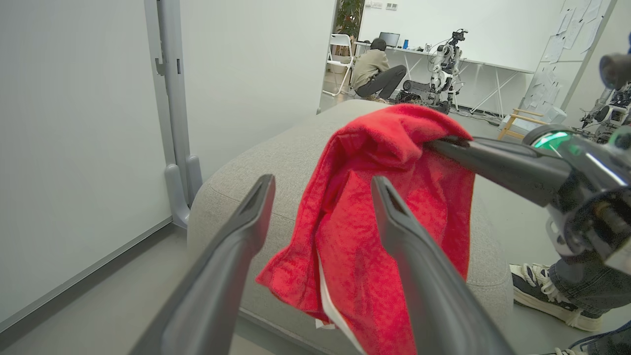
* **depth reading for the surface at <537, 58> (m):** 2.77
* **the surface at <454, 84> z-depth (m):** 2.61
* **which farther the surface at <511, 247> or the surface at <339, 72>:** surface at <339, 72>
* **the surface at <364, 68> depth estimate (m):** 2.65
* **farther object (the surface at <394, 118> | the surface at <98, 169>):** surface at <98, 169>
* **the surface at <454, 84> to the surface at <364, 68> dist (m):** 1.00
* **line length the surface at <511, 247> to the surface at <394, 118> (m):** 1.17
